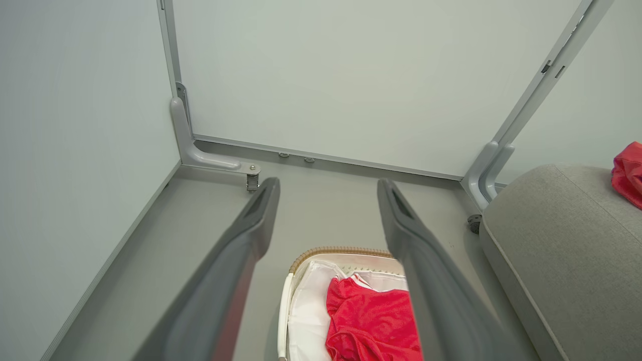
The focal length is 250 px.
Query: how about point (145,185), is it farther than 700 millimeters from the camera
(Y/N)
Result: N
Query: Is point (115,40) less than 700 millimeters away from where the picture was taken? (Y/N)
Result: Y
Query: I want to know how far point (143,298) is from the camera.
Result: Around 462 millimeters.
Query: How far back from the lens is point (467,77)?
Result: Estimated at 662 millimeters.
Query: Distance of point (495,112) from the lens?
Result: It's roughly 726 millimeters from the lens.
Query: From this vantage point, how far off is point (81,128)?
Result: It's 326 millimeters away.
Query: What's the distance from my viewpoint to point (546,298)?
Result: That's 457 millimeters.
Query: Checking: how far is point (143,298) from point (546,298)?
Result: My estimate is 791 millimeters.
